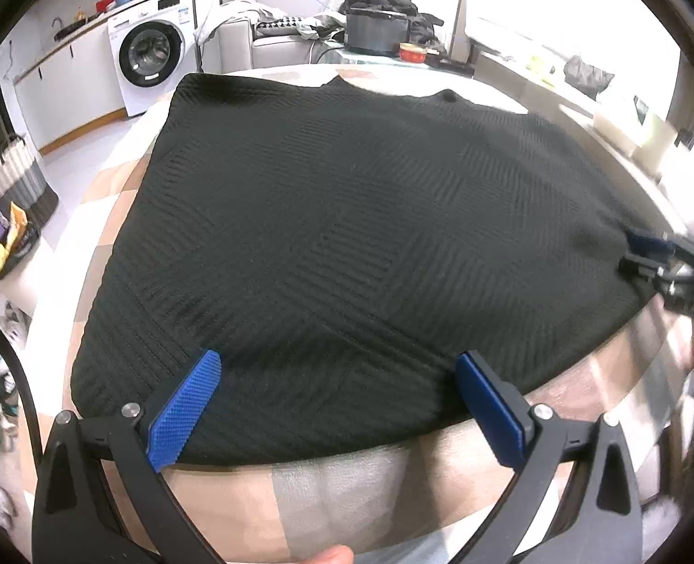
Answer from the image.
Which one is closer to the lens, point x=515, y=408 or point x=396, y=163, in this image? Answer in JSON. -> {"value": "point x=515, y=408"}
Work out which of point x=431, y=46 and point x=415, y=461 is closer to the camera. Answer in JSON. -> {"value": "point x=415, y=461"}
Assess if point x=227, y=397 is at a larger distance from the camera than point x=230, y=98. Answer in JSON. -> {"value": false}
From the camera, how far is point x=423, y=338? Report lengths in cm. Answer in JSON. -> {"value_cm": 12.1}
